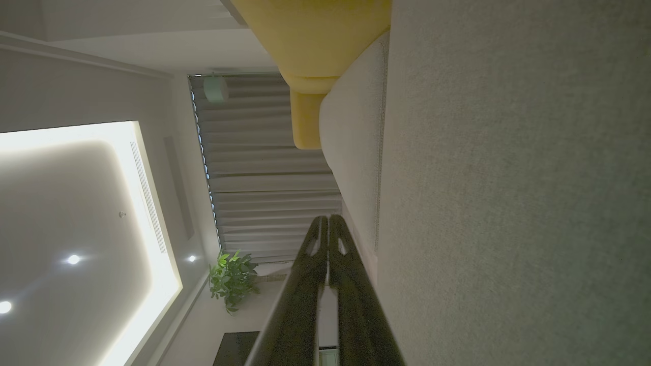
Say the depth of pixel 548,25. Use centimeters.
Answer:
Approximately 11.0 cm.
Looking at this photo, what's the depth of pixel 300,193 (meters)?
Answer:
Approximately 4.030 m.
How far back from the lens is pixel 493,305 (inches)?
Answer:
Approximately 6.1 in.
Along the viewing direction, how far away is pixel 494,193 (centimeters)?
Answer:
Approximately 14.9 cm.
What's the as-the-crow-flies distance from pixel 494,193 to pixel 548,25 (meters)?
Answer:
Approximately 0.086 m.
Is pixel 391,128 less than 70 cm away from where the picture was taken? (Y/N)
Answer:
Y.
